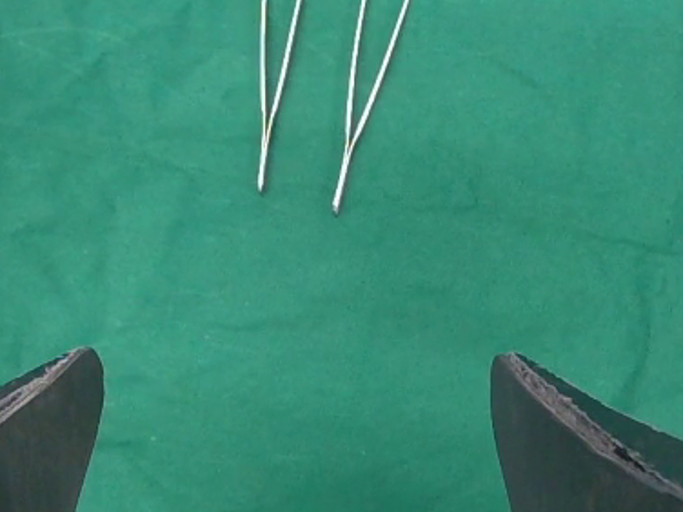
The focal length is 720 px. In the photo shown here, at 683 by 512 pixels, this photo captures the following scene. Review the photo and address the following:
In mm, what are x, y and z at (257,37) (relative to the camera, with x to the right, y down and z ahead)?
(-40, -102, 337)

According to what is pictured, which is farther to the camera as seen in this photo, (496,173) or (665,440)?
(496,173)

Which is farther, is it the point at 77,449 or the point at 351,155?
the point at 351,155

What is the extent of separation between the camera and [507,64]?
0.329 m

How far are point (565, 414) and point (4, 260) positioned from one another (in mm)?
293

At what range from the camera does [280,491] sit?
30.8 centimetres

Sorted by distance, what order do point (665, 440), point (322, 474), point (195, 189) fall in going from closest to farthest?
point (665, 440) < point (322, 474) < point (195, 189)

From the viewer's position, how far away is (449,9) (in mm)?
334

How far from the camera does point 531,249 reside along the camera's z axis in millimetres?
317

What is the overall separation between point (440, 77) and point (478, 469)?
175 millimetres

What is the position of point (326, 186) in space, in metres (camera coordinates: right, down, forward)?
(-0.007, -0.031, 0.325)

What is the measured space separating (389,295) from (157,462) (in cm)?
12.7

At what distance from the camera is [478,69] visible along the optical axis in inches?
12.95

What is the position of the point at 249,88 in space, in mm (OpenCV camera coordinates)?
(-43, -78, 333)

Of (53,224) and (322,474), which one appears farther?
(53,224)

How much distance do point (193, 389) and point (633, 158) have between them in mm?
220

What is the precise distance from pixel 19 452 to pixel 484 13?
0.290 m

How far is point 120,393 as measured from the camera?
317 mm

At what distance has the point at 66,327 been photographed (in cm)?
32.3

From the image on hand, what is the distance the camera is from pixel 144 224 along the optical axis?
0.327m

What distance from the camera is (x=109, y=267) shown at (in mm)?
325

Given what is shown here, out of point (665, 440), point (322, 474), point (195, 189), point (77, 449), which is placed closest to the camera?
point (665, 440)

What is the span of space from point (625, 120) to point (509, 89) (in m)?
0.053
